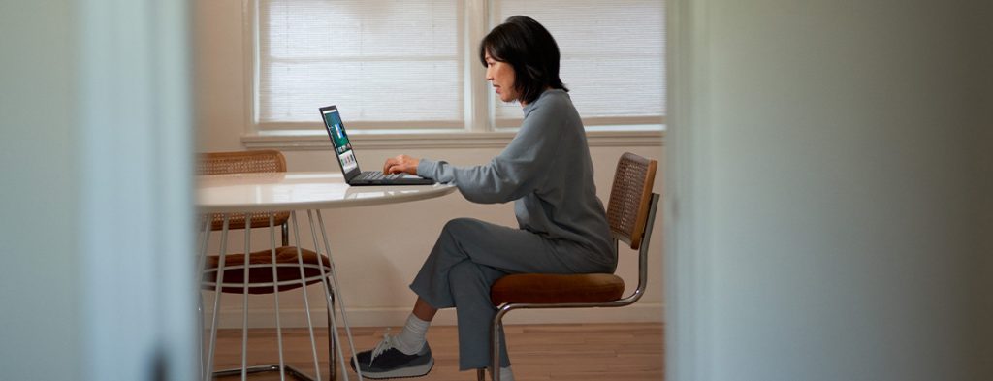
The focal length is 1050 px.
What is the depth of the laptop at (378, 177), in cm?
297.7
